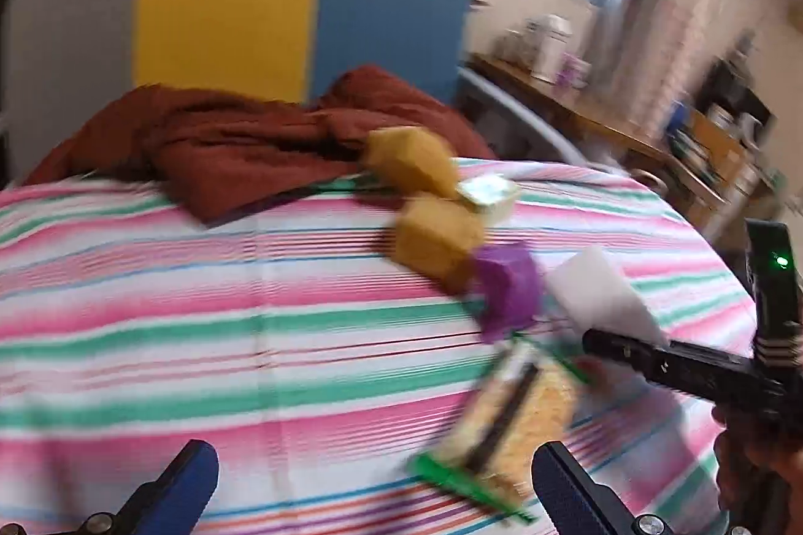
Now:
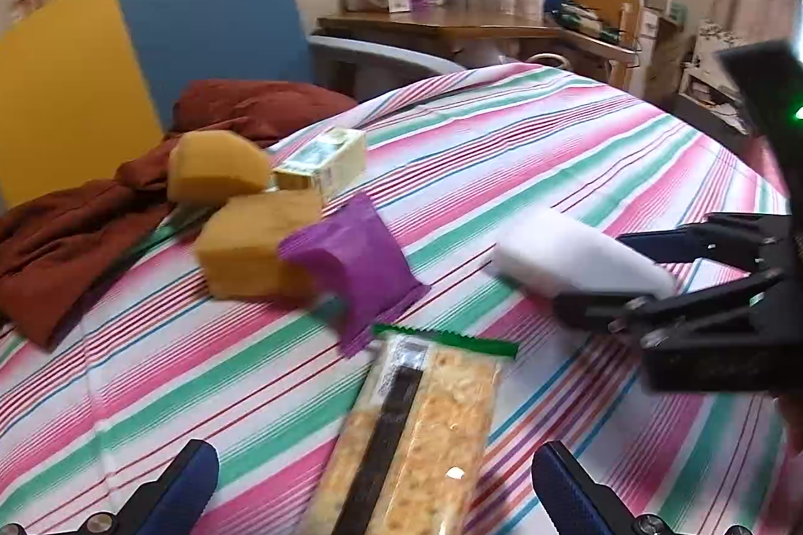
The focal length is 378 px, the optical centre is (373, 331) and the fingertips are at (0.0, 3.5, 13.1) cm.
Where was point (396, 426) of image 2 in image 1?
[521, 395]
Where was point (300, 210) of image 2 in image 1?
[476, 228]
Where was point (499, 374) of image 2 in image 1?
[582, 391]
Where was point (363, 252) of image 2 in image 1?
[525, 280]
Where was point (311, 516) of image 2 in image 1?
[457, 433]
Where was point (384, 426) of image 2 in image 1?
[518, 392]
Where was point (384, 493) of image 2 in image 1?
[507, 432]
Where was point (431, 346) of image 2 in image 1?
[549, 357]
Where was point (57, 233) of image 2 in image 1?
[252, 134]
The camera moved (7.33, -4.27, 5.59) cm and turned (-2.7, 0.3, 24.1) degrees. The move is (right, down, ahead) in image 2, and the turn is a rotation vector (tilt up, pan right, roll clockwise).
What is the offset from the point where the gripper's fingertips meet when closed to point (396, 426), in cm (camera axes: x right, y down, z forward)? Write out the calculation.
Same point in image 1: (521, 395)
Lens distortion: too large to triangulate
Depth by eye ≈ 12.8 cm
Right of the camera = (x - centre x) × depth / focal length = (396 - 373) × 12.8 / 378 = 0.8 cm
Down from the camera = (y - centre y) × depth / focal length = (426 - 331) × 12.8 / 378 = 3.2 cm
Offset = (right, down, depth) - fingertips = (0.8, 3.2, 12.8) - (0.0, 3.5, 13.1) = (0.8, -0.3, -0.3) cm
Is that point where the fingertips would close? yes
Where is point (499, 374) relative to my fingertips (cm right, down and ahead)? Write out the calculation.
Same point in image 1: (582, 391)
Lens distortion: too large to triangulate
Depth by eye ≈ 14.3 cm
Right of the camera ≈ 5.0 cm
Down from the camera ≈ 1.7 cm
Offset = (right, down, depth) - fingertips = (5.0, 1.7, 14.3) - (0.0, 3.5, 13.1) = (5.0, -1.8, 1.2) cm
Is that point where the fingertips would close? no
